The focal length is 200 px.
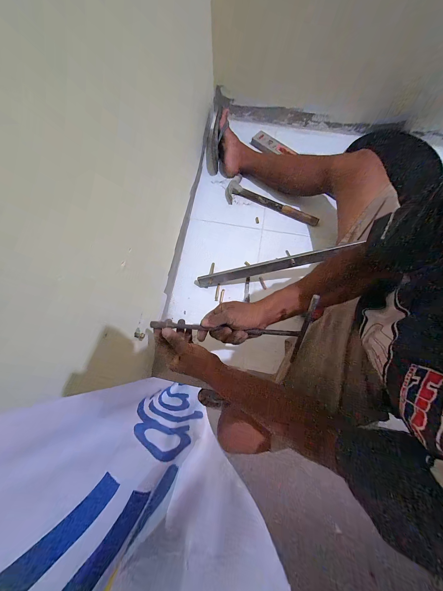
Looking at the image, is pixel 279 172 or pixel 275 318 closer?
pixel 275 318

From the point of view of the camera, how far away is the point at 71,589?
35.5 centimetres

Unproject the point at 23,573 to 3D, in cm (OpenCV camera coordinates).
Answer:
(-33.6, 47.3, 33.2)

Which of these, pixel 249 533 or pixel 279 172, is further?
pixel 279 172

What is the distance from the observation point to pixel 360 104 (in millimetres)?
700

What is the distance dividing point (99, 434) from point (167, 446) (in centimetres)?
31.4

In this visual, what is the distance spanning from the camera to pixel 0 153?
350 millimetres

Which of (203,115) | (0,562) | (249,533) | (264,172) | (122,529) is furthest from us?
(264,172)

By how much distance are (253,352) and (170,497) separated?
49.1 cm

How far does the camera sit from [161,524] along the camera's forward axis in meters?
0.485

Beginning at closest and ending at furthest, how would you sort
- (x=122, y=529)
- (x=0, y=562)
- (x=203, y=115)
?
(x=0, y=562) → (x=122, y=529) → (x=203, y=115)

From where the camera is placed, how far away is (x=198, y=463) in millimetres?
796

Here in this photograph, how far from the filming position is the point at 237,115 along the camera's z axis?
29.26 inches

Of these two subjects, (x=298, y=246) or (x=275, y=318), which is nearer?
(x=275, y=318)

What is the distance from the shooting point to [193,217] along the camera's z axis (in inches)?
27.04

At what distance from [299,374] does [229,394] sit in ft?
0.535

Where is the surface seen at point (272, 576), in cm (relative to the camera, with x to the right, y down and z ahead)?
(11.7, 64.1, 44.5)

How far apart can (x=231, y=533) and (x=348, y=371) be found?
0.546 metres

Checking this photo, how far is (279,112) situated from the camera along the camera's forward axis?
2.555 ft

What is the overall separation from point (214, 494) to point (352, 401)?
23.62 inches

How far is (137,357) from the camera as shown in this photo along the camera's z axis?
1.469 feet

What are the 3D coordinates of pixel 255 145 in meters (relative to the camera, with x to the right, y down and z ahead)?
(0.134, -0.585, 0.762)

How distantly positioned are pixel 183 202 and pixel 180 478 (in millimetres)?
951
